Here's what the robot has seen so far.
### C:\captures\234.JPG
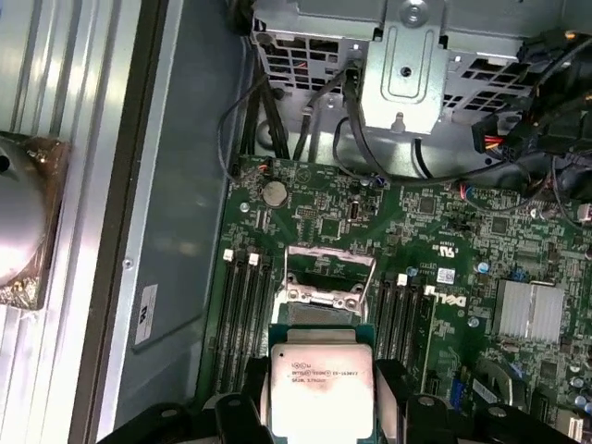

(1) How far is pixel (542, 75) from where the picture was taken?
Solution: approx. 20.5 centimetres
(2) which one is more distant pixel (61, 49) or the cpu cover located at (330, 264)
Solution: pixel (61, 49)
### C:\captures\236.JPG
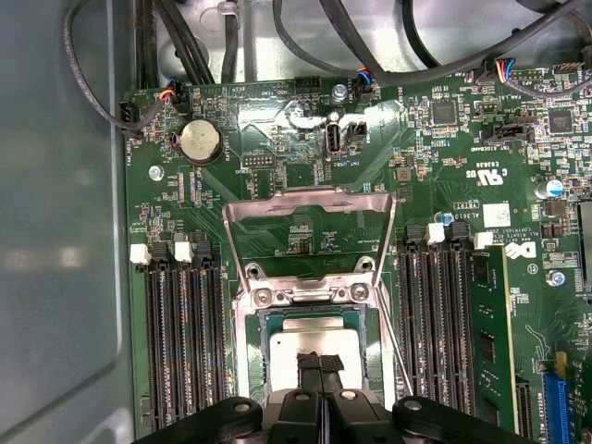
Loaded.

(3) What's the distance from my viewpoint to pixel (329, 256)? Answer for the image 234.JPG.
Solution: approx. 29.7 centimetres
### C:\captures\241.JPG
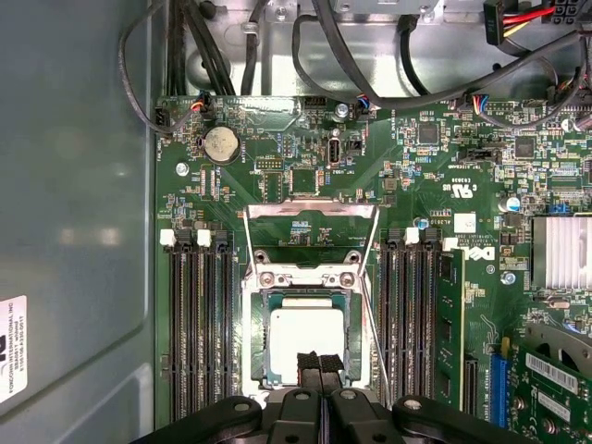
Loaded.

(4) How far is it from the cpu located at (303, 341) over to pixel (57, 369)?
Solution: approx. 12.0 centimetres
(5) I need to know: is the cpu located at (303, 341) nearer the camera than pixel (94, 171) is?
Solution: nope
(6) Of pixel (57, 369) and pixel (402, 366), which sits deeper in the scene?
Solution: pixel (402, 366)
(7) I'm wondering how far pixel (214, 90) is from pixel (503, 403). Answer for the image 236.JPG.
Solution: approx. 19.6 centimetres
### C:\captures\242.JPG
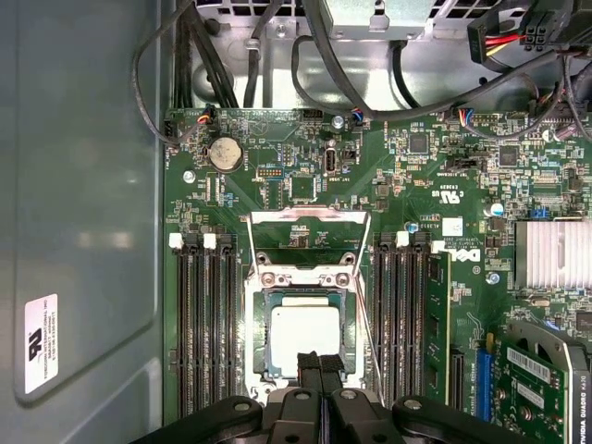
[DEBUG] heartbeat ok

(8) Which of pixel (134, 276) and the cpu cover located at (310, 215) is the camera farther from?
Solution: the cpu cover located at (310, 215)
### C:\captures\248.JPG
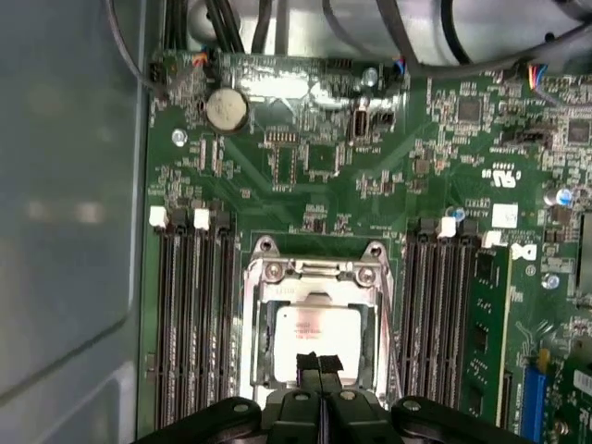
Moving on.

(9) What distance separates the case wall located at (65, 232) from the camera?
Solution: approx. 12.6 centimetres
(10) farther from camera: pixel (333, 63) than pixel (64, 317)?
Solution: yep
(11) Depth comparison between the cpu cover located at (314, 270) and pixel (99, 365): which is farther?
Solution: the cpu cover located at (314, 270)
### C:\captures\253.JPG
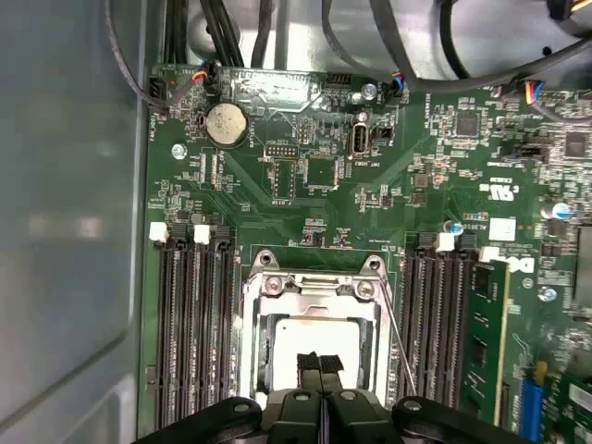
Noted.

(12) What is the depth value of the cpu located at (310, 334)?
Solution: approx. 18.2 centimetres
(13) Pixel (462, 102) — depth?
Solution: approx. 18.7 centimetres
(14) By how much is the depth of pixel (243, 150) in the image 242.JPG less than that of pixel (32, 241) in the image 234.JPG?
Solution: 9.4 centimetres
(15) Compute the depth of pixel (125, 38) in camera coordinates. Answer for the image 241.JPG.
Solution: approx. 17.6 centimetres
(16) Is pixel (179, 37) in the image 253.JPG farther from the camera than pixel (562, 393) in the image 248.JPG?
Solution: yep
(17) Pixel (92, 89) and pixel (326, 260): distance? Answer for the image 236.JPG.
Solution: approx. 13.4 centimetres
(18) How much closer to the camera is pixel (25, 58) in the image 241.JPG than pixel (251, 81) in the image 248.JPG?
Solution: 6.9 centimetres
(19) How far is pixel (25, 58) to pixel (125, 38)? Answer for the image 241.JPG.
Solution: approx. 7.2 centimetres
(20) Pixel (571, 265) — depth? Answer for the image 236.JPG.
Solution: approx. 17.9 centimetres
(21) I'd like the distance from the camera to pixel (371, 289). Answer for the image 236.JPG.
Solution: approx. 17.2 centimetres
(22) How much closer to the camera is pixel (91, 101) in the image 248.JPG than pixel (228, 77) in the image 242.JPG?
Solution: 11.2 centimetres
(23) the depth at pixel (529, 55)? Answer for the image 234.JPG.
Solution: approx. 20.4 centimetres
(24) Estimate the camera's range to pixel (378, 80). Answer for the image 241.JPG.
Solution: approx. 23.1 centimetres
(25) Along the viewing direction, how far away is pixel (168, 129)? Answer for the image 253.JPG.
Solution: approx. 18.5 centimetres
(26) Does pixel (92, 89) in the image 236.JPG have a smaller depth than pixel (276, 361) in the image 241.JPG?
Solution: yep
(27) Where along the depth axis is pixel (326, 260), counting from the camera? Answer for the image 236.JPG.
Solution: approx. 18.1 centimetres
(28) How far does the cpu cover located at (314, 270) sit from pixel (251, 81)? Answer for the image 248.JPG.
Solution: approx. 10.0 centimetres
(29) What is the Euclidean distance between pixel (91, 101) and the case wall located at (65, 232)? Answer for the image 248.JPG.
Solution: approx. 5.1 centimetres
